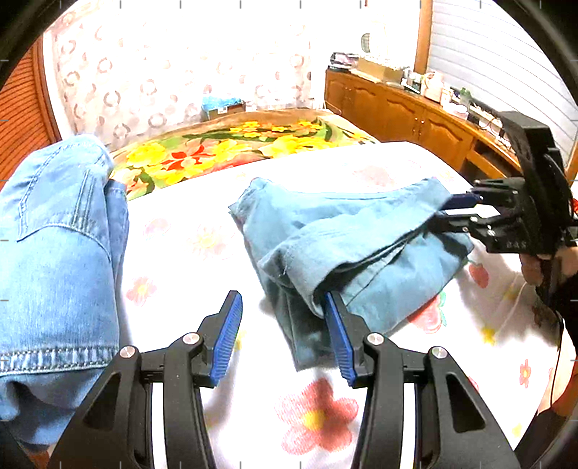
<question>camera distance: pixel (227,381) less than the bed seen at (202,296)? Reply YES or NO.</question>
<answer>YES</answer>
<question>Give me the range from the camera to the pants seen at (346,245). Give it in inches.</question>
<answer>5.0 in</answer>
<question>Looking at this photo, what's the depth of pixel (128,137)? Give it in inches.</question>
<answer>53.8 in</answer>
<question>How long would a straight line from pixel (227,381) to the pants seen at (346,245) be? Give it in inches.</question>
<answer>4.4 in</answer>
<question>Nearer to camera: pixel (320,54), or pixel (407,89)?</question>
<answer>Pixel (407,89)</answer>
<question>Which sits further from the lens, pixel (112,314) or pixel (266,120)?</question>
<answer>Pixel (266,120)</answer>
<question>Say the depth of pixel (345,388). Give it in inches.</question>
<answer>4.6 in</answer>
